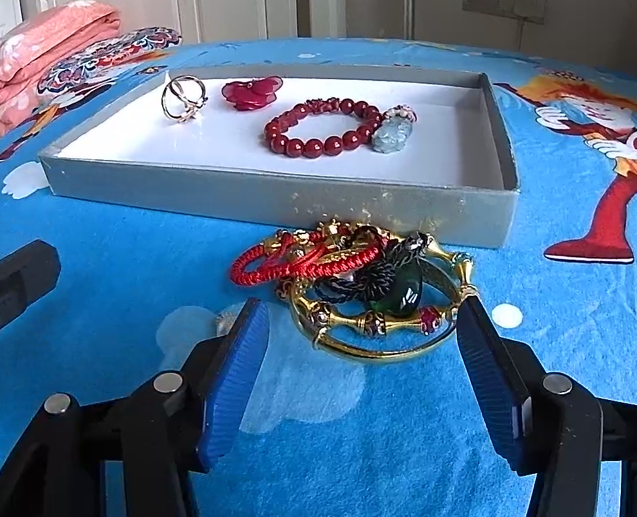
I need to know: is the spot at pixel x=410, y=42 over 900 millimetres from the camera?
A: No
B: Yes
Answer: A
Does the dark green pendant at x=402, y=289 lie farther from the camera than the pale stone charm at x=392, y=134?
A: No
B: Yes
Answer: A
Quick one: depth of the spot at pixel x=49, y=123?
A: 364 millimetres
B: 211 millimetres
C: 71 millimetres
D: 123 millimetres
Answer: A
Estimate how far from the lens the spot at pixel x=214, y=353 is.
A: 94 millimetres
B: 173 millimetres
Answer: A
What depth does the camera see the spot at pixel x=298, y=396 at?
A: 127 millimetres
B: 190 millimetres
Answer: A
